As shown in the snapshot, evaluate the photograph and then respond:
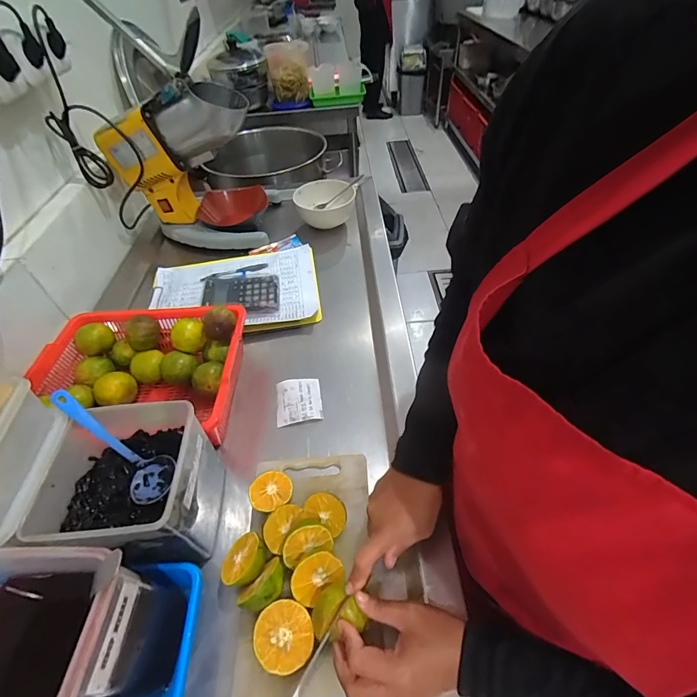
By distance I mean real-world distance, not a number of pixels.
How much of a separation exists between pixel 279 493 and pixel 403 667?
21.6 cm

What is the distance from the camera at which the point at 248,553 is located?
40.2 centimetres

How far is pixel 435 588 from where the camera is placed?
39.2 cm

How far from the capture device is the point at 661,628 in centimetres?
15.6

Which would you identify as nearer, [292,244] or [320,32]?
[292,244]

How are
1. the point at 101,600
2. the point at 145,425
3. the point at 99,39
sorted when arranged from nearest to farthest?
the point at 101,600 → the point at 145,425 → the point at 99,39

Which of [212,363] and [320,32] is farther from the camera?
[320,32]

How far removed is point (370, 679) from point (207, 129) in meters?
0.873

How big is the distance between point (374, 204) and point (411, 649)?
3.069ft

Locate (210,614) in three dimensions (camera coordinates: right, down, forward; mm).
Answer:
(-150, 289, 410)

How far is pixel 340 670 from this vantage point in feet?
1.081

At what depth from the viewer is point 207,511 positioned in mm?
472

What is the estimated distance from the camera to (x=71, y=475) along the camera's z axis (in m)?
0.412

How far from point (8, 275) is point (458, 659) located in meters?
0.769

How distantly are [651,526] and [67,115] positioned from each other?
37.55 inches

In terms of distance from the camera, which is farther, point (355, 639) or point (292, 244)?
point (292, 244)

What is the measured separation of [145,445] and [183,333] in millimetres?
191

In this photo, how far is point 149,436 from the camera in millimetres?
453

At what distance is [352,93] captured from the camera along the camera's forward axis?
1401mm

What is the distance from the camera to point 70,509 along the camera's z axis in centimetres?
39.2

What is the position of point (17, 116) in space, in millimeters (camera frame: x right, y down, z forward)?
(-556, -389, 634)

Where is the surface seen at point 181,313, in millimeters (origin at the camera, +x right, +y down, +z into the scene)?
(-273, -57, 616)

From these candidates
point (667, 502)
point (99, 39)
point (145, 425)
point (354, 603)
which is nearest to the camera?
point (667, 502)
